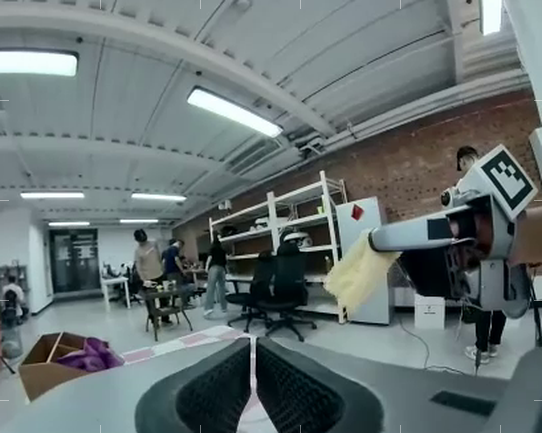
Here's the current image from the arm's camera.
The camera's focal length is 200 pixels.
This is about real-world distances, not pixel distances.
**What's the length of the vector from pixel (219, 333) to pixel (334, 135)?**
approx. 3.03 m

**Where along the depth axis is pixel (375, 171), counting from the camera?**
approx. 2.81 m

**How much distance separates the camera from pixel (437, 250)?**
approx. 0.16 m

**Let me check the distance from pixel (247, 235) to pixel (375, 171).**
approx. 2.42 m

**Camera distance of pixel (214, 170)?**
approx. 3.80 m

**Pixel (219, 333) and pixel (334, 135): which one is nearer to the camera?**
pixel (219, 333)

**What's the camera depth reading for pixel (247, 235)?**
approx. 3.73 m

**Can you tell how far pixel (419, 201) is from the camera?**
approx. 2.39 m

